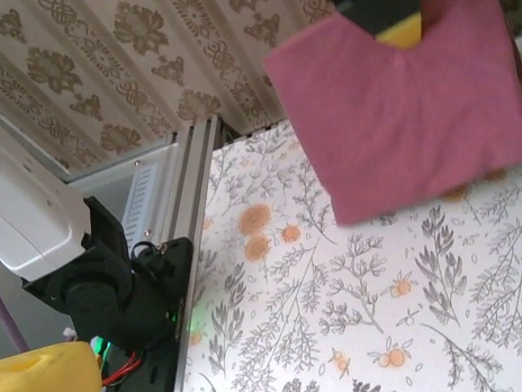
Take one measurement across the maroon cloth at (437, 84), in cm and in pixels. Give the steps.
Physical size ≈ 18.3 cm
Edge pixels: (302, 148), (515, 48)
Size in pixels = √((515 − 302)² + (148 − 48)²) = 235 px
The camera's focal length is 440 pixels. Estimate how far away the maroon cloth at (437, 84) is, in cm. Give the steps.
Distance from the camera = focal length × physical size ÷ size in pixels = 440 × 18.3 ÷ 235 = 34.3 cm
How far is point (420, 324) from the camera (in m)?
0.341
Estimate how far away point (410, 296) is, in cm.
35.8
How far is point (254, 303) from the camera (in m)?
0.415
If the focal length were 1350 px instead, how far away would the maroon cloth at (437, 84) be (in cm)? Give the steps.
Distance from the camera = focal length × physical size ÷ size in pixels = 1350 × 18.3 ÷ 235 = 105.1 cm
